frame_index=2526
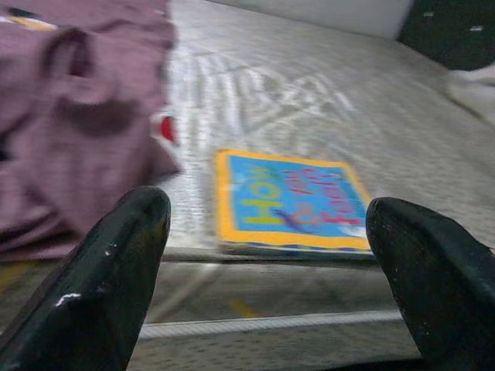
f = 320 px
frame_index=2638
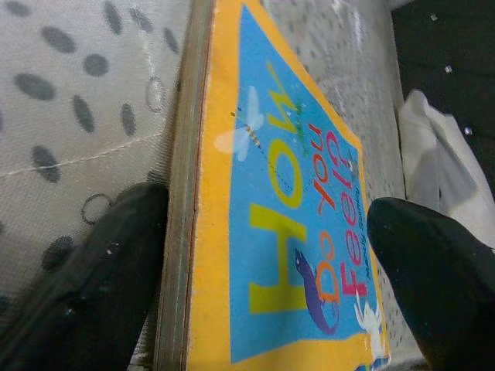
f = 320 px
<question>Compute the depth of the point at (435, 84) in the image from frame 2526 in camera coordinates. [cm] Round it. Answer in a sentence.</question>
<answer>The z-distance from the camera to the point at (435, 84) in the image from frame 2526 is 102 centimeters.</answer>
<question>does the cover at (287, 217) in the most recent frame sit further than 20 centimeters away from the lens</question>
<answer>no</answer>
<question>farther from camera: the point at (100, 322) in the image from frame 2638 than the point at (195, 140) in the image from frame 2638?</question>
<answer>no</answer>
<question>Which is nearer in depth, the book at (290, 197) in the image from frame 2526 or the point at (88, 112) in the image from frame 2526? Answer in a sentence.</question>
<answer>Of the book at (290, 197) in the image from frame 2526 and the point at (88, 112) in the image from frame 2526, the lower depth value goes to the point at (88, 112) in the image from frame 2526.</answer>
